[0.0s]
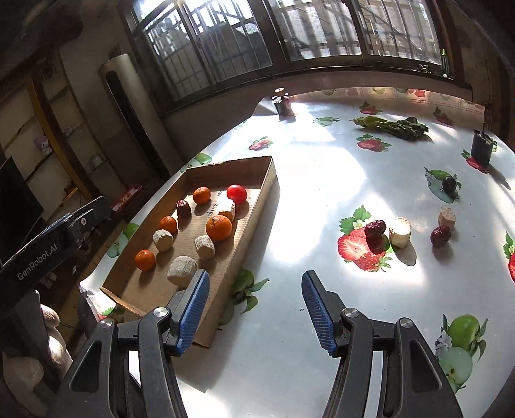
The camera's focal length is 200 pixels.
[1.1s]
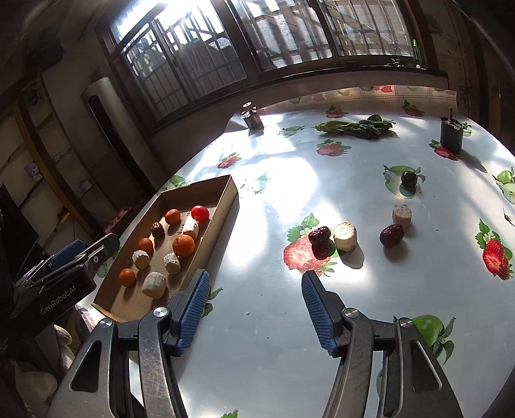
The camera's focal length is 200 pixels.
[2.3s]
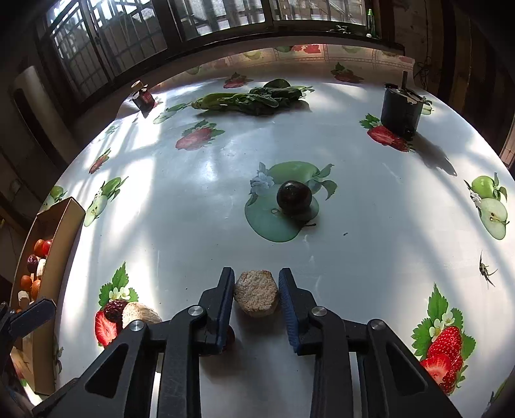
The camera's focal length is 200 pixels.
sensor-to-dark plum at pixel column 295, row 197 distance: 14.3cm
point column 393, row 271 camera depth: 11.1cm
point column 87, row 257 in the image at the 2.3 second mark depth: 17.4cm
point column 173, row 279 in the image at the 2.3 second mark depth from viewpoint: 14.1cm
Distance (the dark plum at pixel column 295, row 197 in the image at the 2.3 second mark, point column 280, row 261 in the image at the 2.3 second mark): 4.8cm
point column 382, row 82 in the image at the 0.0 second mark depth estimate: 78.2cm
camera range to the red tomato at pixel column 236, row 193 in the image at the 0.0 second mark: 29.6cm
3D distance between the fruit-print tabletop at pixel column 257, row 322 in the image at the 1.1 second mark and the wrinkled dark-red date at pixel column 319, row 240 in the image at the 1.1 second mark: 11.2cm
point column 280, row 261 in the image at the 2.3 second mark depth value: 13.5cm
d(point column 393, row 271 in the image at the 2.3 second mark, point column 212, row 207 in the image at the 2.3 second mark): 15.6cm
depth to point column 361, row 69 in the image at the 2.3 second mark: 31.4cm
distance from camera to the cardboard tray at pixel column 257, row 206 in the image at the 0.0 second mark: 25.9cm
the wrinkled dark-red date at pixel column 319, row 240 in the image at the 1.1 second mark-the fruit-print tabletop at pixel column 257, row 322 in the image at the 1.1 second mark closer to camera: the fruit-print tabletop
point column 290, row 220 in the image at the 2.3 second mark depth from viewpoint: 15.2cm
